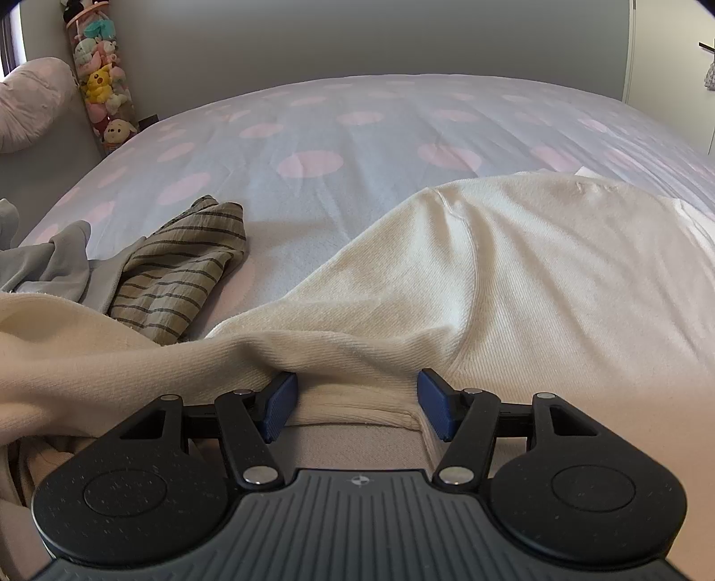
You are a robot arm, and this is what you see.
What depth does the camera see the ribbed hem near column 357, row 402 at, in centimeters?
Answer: About 14.8 centimeters.
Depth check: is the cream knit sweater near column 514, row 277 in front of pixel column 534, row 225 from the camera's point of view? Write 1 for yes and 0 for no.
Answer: 1
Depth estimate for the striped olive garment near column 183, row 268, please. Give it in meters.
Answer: About 0.204 meters.
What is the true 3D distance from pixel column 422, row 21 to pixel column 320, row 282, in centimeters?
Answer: About 171.6 centimeters.
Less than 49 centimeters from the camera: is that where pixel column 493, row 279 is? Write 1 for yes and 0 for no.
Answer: 1
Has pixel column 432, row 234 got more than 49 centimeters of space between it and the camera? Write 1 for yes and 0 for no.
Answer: 0
